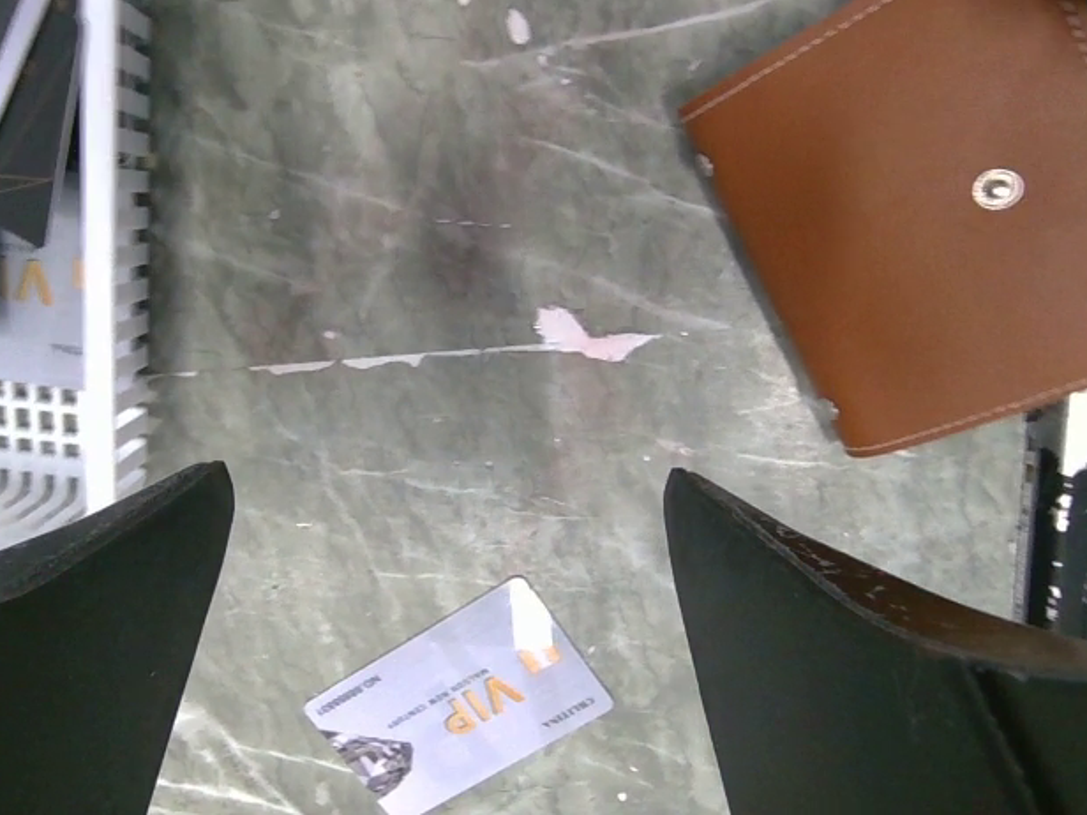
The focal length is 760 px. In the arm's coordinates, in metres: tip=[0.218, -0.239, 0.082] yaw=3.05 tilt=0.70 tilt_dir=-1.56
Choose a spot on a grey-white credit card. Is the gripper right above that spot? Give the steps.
Grey-white credit card: at (486, 690)
Spot straight below the gripper: (478, 410)
Error right in the picture: about 0.003 m
Error up in the picture: about -0.090 m
Picture right, in the arm's axes = (cos(yaw), sin(yaw)) = (cos(3.05), sin(3.05)) = (-0.996, 0.091)
Picture up, in the arm's axes = (-sin(yaw), cos(yaw)) = (-0.091, -0.996)
Move = error right * picture right + error up * picture up = 0.003 * (-0.996, 0.091) + (-0.090) * (-0.091, -0.996) = (0.005, 0.090) m
Target = tip + move = (0.218, -0.239) + (0.005, 0.090) = (0.223, -0.149) m
Distance to move = sqrt(0.005^2 + 0.090^2) = 0.090 m
Lined up (within 0.02 m)? 0.090 >= 0.02, so no
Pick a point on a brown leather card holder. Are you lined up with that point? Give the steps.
Brown leather card holder: at (922, 149)
Spot straight below the gripper: (478, 410)
Error right in the picture: about 0.102 m
Error up in the picture: about 0.070 m
Picture right, in the arm's axes = (cos(yaw), sin(yaw)) = (cos(3.05), sin(3.05)) = (-0.996, 0.091)
Picture up, in the arm's axes = (-sin(yaw), cos(yaw)) = (-0.091, -0.996)
Move = error right * picture right + error up * picture up = 0.102 * (-0.996, 0.091) + 0.070 * (-0.091, -0.996) = (-0.108, -0.060) m
Target = tip + move = (0.218, -0.239) + (-0.108, -0.060) = (0.110, -0.299) m
Distance to move = sqrt((-0.108)^2 + (-0.060)^2) = 0.124 m
Lined up (within 0.02 m)? 0.124 >= 0.02, so no
